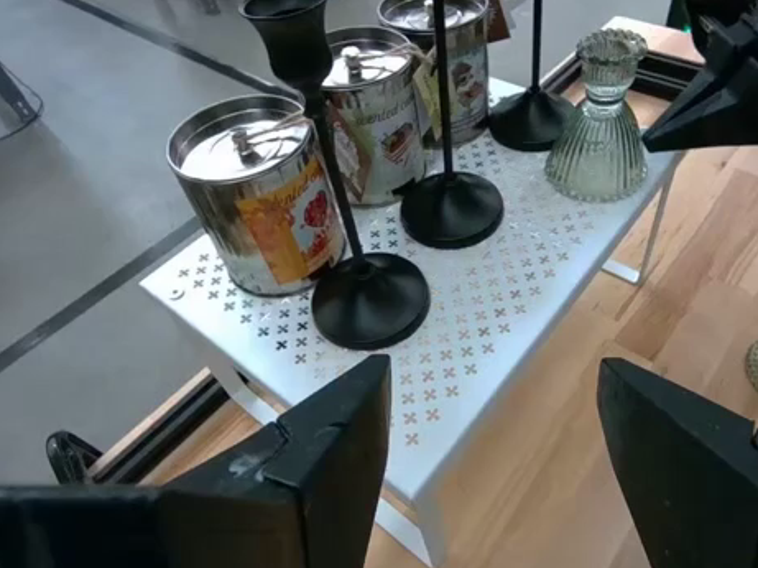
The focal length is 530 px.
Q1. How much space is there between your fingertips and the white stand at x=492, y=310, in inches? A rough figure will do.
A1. 8

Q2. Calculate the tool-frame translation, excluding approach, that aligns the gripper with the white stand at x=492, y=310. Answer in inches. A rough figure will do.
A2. right: 1 and down: 2

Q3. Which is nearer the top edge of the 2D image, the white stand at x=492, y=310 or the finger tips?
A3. the white stand at x=492, y=310

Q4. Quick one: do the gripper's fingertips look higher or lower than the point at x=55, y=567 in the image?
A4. higher

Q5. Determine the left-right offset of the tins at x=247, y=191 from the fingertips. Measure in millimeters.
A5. left: 111

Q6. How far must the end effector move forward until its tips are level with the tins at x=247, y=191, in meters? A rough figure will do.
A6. 0.17

